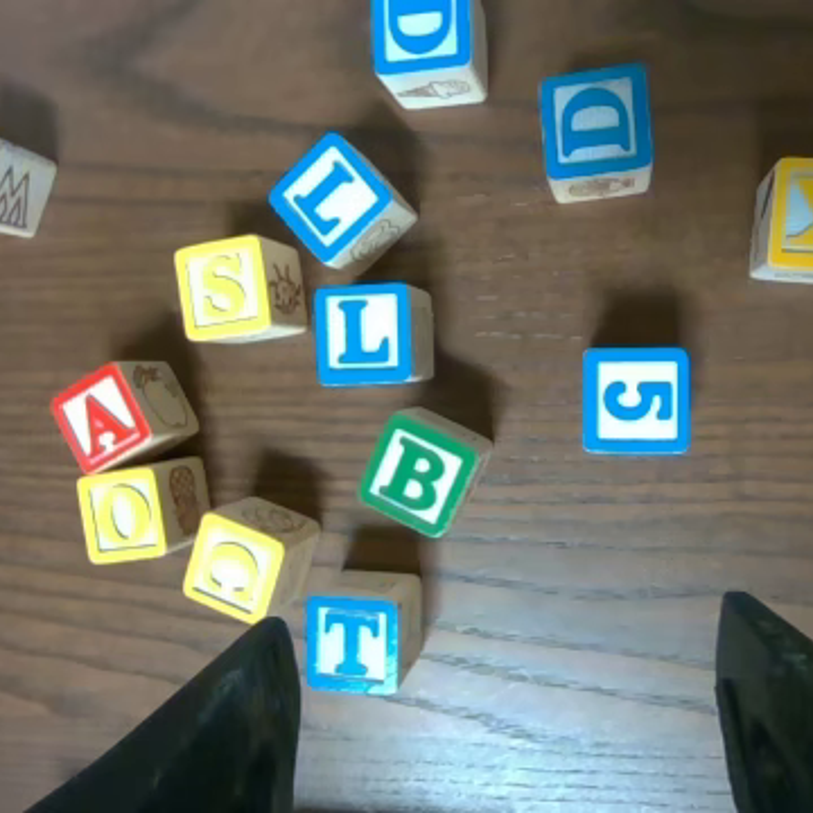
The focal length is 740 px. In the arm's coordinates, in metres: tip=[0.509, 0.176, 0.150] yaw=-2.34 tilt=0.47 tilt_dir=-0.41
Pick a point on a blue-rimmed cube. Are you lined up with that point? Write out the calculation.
Blue-rimmed cube: pixel (339, 204)
Spot straight below the gripper: (567, 514)
Error right in the picture ~ -0.066 m
Error up in the picture ~ 0.097 m
Picture right, in the arm's axes = (cos(yaw), sin(yaw)) = (cos(-2.34), sin(-2.34)) = (-0.696, -0.718)
Picture up, in the arm's axes = (-sin(yaw), cos(yaw)) = (0.718, -0.696)
Move = error right * picture right + error up * picture up = -0.066 * (-0.696, -0.718) + 0.097 * (0.718, -0.696) = (0.116, -0.020) m
Target = tip + move = (0.509, 0.176) + (0.116, -0.020) = (0.625, 0.156) m
Length of the move = sqrt(0.116**2 + (-0.020)**2) = 0.118 m
Lined up (within 0.02 m)? 0.118 >= 0.02, so no
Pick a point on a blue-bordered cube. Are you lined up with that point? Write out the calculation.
Blue-bordered cube: pixel (635, 376)
Spot straight below the gripper: (567, 514)
Error right in the picture ~ 0.022 m
Error up in the picture ~ 0.045 m
Picture right, in the arm's axes = (cos(yaw), sin(yaw)) = (cos(-2.34), sin(-2.34)) = (-0.696, -0.718)
Picture up, in the arm's axes = (-sin(yaw), cos(yaw)) = (0.718, -0.696)
Move = error right * picture right + error up * picture up = 0.022 * (-0.696, -0.718) + 0.045 * (0.718, -0.696) = (0.017, -0.047) m
Target = tip + move = (0.509, 0.176) + (0.017, -0.047) = (0.526, 0.129) m
Length of the move = sqrt(0.017**2 + (-0.047)**2) = 0.050 m
Lined up (within 0.02 m)? 0.050 >= 0.02, so no
